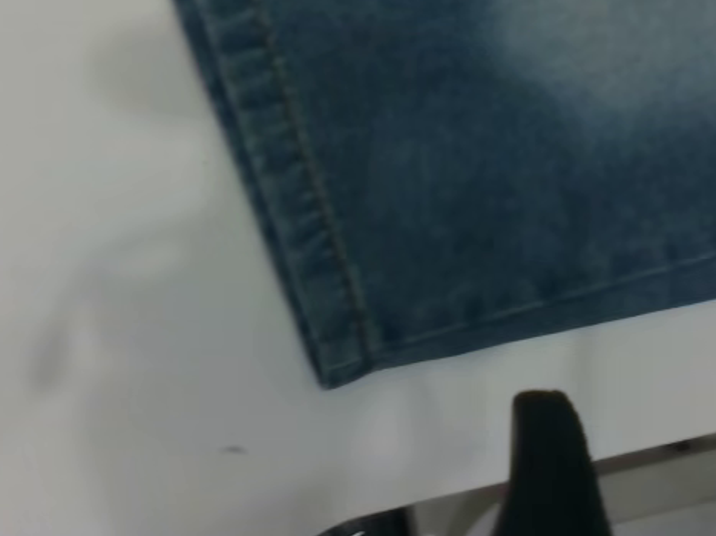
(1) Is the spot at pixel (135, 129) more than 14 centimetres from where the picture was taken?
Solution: Yep.
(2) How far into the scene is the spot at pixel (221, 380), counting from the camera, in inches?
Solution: 11.7
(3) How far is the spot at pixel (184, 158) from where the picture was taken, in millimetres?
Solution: 292
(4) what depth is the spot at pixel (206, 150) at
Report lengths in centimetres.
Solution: 29.2
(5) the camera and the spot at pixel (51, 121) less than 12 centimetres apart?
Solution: Nope.
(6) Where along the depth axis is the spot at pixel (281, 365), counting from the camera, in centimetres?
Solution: 29.9
